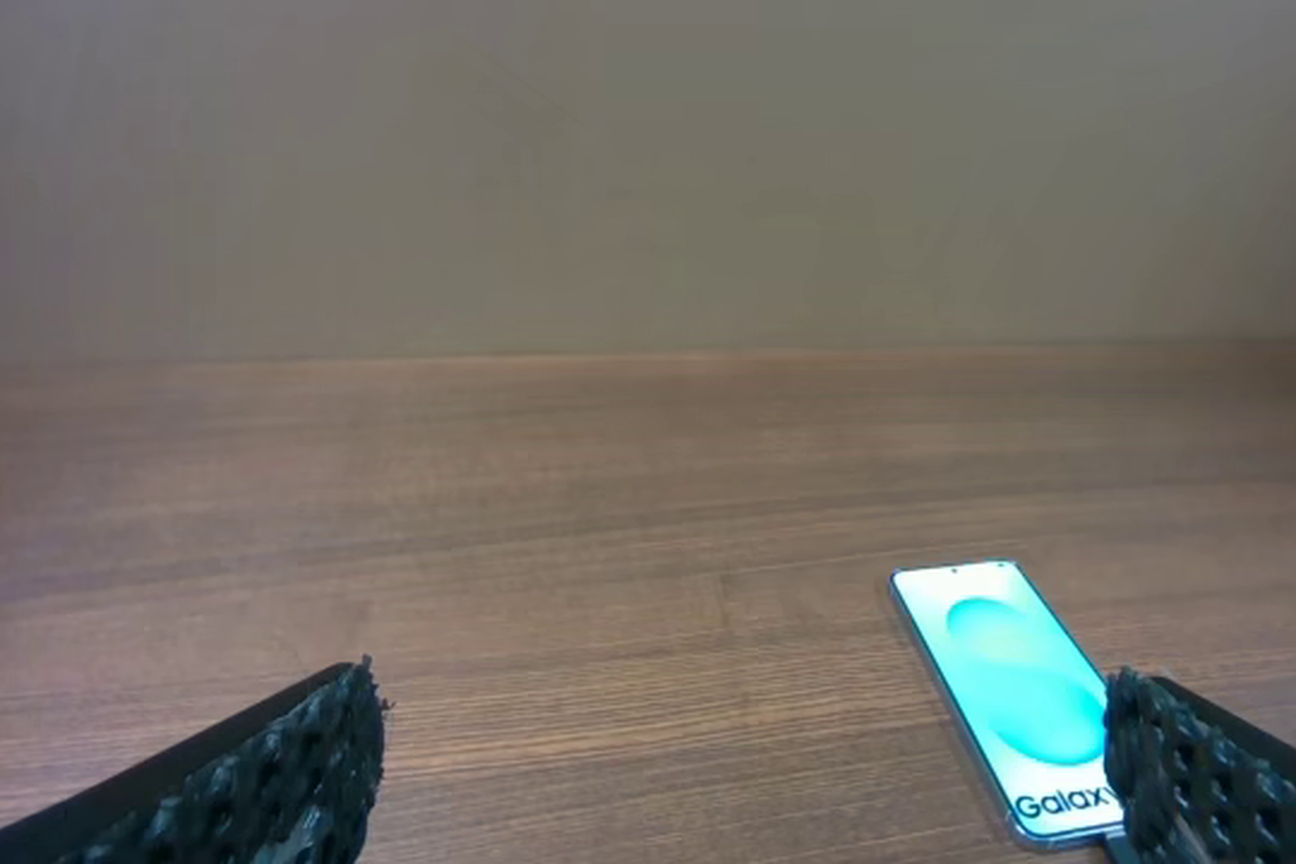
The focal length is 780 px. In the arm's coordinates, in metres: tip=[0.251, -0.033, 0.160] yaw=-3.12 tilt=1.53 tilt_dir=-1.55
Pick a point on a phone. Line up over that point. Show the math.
Phone: at (1023, 682)
Going straight down, the gripper lands: below the image
Offset right in the image ≈ 0.121 m
Offset up in the image ≈ 0.170 m
Image right, in the arm's axes = (cos(yaw), sin(yaw)) = (cos(-3.12), sin(-3.12)) = (-1.000, -0.022)
Image up, in the arm's axes = (-sin(yaw), cos(yaw)) = (0.022, -1.000)
Move = offset right × image right + offset up × image up = 0.121 × (-1.000, -0.022) + 0.170 × (0.022, -1.000) = (-0.117, -0.173) m
New position = tip + move = (0.251, -0.033) + (-0.117, -0.173) = (0.134, -0.206) m
Length of the move = √((-0.117)² + (-0.173)²) = 0.209 m
Lined up before moving (within 0.02 m)? 0.209 ≥ 0.02, so no
